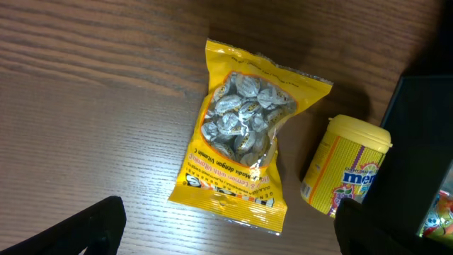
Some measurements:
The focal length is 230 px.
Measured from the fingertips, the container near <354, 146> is 6.2 in away.
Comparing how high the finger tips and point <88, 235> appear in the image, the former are higher.
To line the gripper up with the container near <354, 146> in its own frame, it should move 4.4 in to the right and 1.2 in down.
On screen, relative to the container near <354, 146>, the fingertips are lower.
